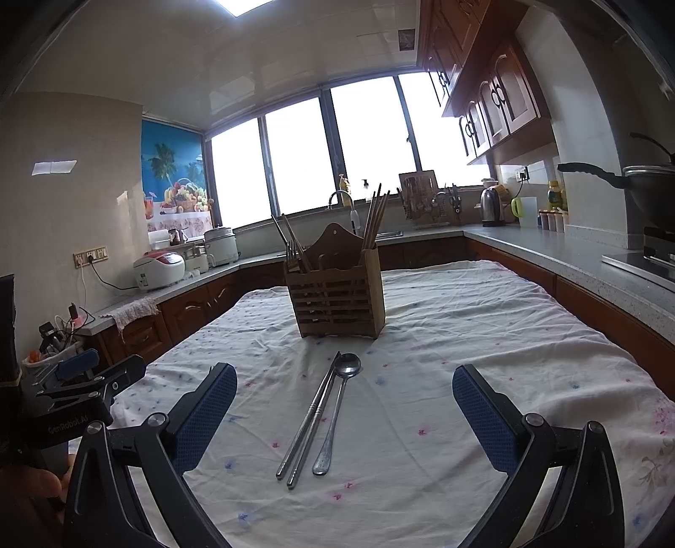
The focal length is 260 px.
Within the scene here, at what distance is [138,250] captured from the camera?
1355 mm

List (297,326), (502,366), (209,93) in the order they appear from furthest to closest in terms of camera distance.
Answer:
(209,93)
(297,326)
(502,366)

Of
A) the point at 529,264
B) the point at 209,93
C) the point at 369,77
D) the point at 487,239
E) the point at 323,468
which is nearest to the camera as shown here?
the point at 323,468

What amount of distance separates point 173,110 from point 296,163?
1316mm

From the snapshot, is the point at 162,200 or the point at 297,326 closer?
the point at 297,326

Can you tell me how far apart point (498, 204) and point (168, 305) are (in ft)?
5.971

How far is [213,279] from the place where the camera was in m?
1.411

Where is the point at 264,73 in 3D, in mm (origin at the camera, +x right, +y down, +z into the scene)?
(-630, -1739, 1487)

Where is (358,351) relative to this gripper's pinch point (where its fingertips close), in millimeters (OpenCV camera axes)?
(22, 54, 243)

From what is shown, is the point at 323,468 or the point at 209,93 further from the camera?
the point at 209,93

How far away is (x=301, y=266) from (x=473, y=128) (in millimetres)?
1661

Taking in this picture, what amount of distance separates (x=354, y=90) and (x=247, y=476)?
8.443 ft

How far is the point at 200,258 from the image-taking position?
5.296 feet

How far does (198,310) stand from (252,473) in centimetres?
129.1

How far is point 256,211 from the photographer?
2.324 metres

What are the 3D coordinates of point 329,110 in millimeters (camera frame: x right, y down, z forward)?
(-121, -1602, 1924)

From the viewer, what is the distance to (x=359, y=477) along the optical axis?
16.3 centimetres

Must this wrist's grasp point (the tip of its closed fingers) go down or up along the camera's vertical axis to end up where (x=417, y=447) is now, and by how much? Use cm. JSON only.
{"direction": "down", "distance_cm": 9.5}

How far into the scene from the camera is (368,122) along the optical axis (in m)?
1.910

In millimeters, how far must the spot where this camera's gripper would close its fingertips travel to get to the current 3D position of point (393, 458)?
118

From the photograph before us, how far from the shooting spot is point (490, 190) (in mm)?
1249

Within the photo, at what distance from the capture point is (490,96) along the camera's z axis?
3.018 feet

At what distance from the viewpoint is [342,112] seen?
1923mm

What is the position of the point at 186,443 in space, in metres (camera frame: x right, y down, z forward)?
(-0.049, 0.049, 0.060)

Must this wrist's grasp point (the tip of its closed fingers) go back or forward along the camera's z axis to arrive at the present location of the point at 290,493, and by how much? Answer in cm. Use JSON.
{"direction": "forward", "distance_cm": 2.4}

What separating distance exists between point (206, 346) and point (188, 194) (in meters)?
2.171

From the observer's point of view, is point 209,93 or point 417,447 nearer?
point 417,447
